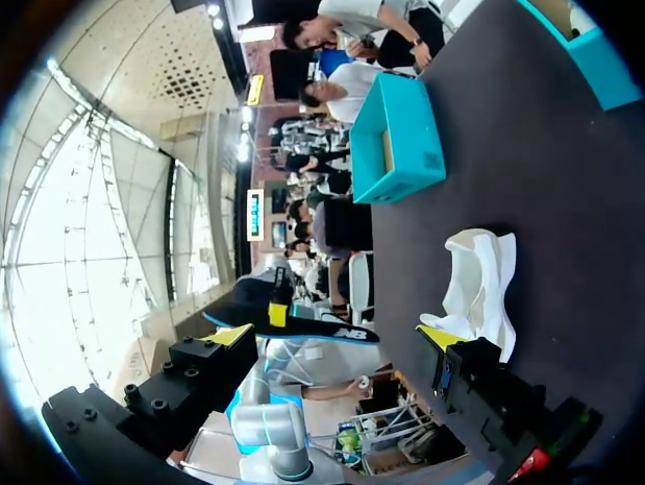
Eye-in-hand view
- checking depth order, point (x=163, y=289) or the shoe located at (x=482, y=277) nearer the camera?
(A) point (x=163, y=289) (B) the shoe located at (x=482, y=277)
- B
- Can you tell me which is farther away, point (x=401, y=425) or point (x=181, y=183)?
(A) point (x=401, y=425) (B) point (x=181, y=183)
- B
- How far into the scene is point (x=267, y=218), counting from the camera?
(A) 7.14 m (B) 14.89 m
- A
